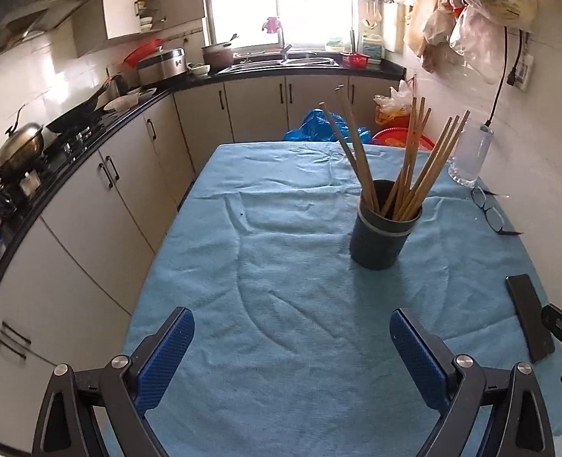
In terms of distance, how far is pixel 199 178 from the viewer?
0.506m

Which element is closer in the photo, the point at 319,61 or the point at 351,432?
the point at 351,432

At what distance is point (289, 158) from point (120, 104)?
46.98 inches

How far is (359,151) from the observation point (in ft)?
0.778

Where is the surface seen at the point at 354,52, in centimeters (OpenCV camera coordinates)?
(50.8, -128.8, 136.7)

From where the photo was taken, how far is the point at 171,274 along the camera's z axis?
332 millimetres

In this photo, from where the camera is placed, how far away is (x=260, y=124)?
4.702 feet

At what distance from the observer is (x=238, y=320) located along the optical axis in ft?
0.920

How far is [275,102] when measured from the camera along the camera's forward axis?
1.326m

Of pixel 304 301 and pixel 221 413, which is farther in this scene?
pixel 304 301

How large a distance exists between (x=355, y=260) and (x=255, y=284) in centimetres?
14.2

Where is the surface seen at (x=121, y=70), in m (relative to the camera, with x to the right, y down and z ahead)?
(-1.189, -1.177, 1.219)

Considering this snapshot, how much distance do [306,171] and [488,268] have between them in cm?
40.0

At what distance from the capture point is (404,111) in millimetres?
1035

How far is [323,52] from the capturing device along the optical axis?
1.446 m

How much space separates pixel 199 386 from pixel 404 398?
229mm

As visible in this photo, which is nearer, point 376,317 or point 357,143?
point 357,143

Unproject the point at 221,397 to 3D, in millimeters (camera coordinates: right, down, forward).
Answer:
(-67, 181, 212)

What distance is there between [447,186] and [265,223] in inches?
15.86

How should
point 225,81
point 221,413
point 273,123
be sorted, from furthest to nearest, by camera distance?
point 273,123
point 225,81
point 221,413

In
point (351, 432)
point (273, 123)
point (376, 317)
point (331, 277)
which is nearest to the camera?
point (351, 432)

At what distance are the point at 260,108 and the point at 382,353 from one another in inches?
56.89

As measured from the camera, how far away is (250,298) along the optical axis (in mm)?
301
